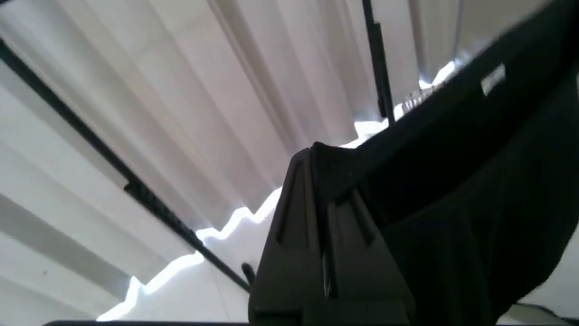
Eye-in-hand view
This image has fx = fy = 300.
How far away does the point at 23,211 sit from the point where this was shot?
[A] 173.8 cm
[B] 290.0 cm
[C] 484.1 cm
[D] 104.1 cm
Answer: [D] 104.1 cm
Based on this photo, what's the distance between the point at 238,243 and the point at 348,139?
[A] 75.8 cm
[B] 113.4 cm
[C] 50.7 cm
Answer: [A] 75.8 cm
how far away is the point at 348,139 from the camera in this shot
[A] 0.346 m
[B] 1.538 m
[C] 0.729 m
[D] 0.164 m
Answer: [B] 1.538 m
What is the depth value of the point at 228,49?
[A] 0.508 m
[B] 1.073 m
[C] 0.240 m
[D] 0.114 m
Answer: [B] 1.073 m
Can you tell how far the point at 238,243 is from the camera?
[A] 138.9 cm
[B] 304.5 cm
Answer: [A] 138.9 cm
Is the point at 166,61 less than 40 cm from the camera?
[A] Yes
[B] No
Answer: [B] No
